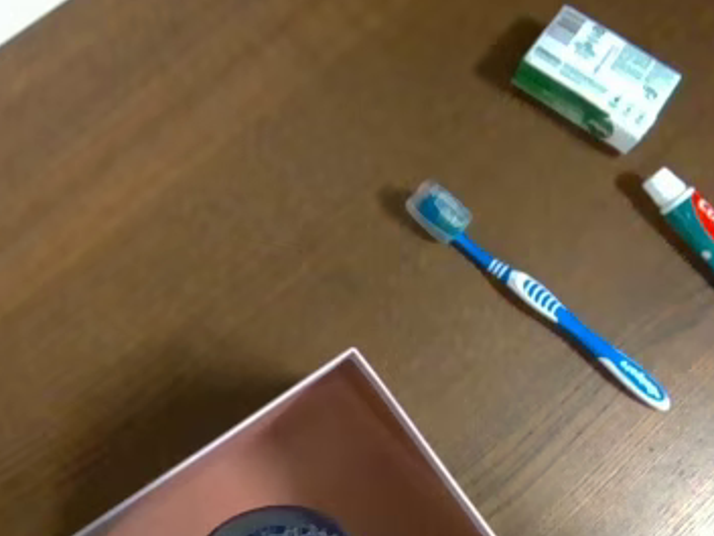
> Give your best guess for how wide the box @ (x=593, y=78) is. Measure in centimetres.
5.9 cm
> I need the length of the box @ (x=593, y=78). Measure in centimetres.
8.5 cm
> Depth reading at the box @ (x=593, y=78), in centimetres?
39.7 cm
